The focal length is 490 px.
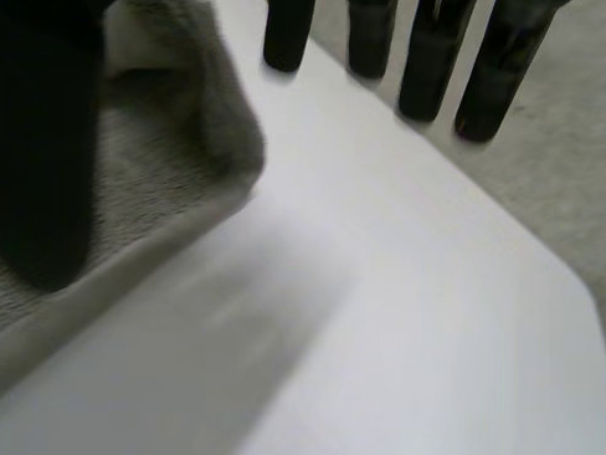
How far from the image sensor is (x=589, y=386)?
1.483 ft

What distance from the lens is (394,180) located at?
1.633 feet

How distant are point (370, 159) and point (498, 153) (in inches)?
10.11

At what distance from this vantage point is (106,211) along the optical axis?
238mm

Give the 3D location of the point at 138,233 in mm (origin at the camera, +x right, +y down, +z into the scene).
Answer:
(-82, 3, 241)

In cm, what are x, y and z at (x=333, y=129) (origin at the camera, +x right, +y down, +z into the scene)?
(3.0, -9.8, 49.7)

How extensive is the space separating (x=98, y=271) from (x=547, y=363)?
383mm

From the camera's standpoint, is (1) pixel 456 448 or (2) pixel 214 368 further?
(1) pixel 456 448

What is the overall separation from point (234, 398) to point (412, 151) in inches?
18.39

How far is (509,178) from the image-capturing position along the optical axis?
0.673 m

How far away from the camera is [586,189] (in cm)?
64.4

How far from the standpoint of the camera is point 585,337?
53.1 cm

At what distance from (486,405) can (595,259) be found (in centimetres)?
44.5

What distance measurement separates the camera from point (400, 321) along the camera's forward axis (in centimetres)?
33.0

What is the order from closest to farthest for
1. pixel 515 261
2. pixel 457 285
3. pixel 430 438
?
pixel 430 438, pixel 457 285, pixel 515 261

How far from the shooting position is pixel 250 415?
0.689 ft

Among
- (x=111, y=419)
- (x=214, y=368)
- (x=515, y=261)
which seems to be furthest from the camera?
(x=515, y=261)

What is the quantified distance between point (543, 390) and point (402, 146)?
32.0cm

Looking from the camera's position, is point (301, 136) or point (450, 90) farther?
point (450, 90)

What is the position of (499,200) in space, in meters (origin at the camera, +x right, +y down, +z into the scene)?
(0.272, -0.037, 0.687)

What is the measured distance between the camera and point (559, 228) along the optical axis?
2.207 ft

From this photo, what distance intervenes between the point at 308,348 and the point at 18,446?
144 mm

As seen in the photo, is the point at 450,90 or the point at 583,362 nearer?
the point at 583,362
